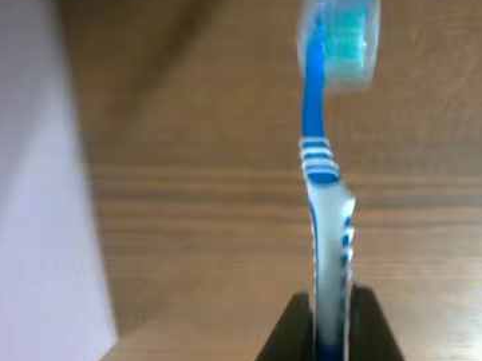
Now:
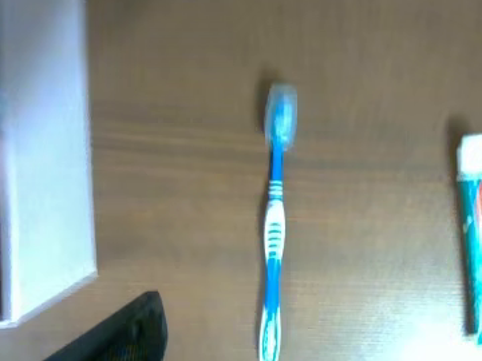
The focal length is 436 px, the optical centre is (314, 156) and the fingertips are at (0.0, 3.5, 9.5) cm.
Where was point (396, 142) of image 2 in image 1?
out of view
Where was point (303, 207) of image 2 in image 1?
[360, 259]
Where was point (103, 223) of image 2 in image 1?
[120, 286]
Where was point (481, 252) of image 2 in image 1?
out of view
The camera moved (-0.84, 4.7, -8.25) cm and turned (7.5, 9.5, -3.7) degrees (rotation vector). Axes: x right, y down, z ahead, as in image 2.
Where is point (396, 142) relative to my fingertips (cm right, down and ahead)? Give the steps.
In image 1: out of view, so can't triangulate
Estimated depth ≈ 30.5 cm
Right of the camera = (x − centre x) × depth / focal length = (396 − 314) × 30.5 / 436 = 5.7 cm
Down from the camera = (y − centre y) × depth / focal length = (142 − 156) × 30.5 / 436 = -1.0 cm
From the fingertips = (right, down, depth) − fingertips = (5.7, -1.0, 30.5) − (0.0, 3.5, 9.5) = (5.7, -4.5, 21.0) cm
If I closed now, would that point be between the fingertips? no
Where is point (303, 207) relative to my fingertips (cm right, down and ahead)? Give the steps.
In image 1: (360, 259)
Lens distortion: small
With the camera's turn undone = (360, 259) rotated by (-7.5, -9.5, 3.7) degrees = (279, 322)
Parallax in y = 322 − 207 = 115 px
Pixels from centre = 322 − 156 = 166 px
Depth = (focal length × move down − pixels from centre × move ahead) / parallax = (436 × 4.7 − 166 × (-8.25)) / 115 = (2049.2 − (-1369.5)) / 115 = 3418.7 / 115 = 29.7 cm
Right of the camera = (x − centre x) × depth / focal length = (303 − 314) × 29.7 / 436 = -0.7 cm
Down from the camera = (y − centre y) × depth / focal length = (207 − 156) × 29.7 / 436 = 3.5 cm
From the fingertips = (right, down, depth) − fingertips = (-0.7, 3.5, 29.7) − (0.0, 3.5, 9.5) = (-0.7, 0.0, 20.2) cm
If I closed now, would that point be between the fingertips? no
